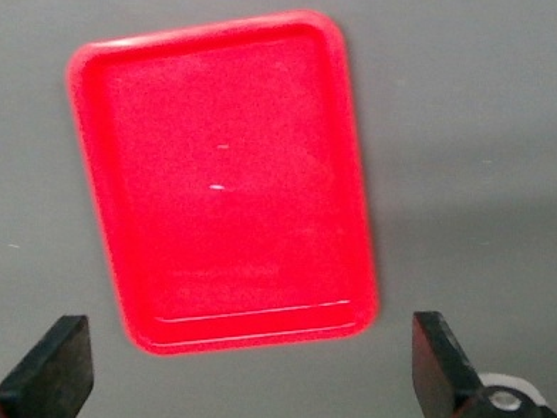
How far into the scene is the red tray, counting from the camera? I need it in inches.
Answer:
Around 21.9 in.
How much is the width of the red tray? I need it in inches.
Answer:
Around 10.6 in.
